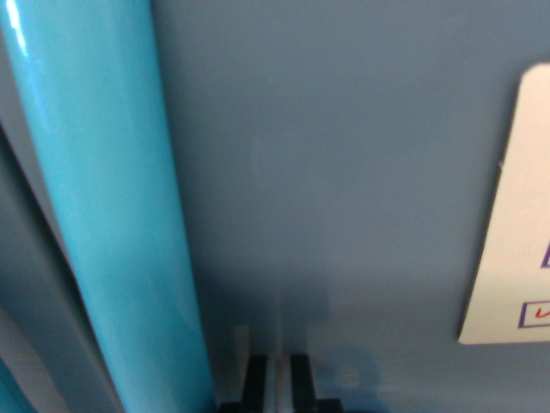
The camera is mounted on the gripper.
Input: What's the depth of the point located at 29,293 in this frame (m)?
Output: 0.137
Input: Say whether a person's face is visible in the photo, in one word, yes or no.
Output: No
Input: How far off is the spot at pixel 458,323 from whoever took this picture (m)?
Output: 0.143
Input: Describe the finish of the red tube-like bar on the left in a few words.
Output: It's bright blue, not red, and glossy.
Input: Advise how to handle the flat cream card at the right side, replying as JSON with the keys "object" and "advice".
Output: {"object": "flat cream card", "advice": "Grip it gently by an edge and avoid bending it or smudging its markings."}
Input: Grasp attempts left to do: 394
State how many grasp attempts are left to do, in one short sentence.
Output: There are 394 grasp attempts left to do.
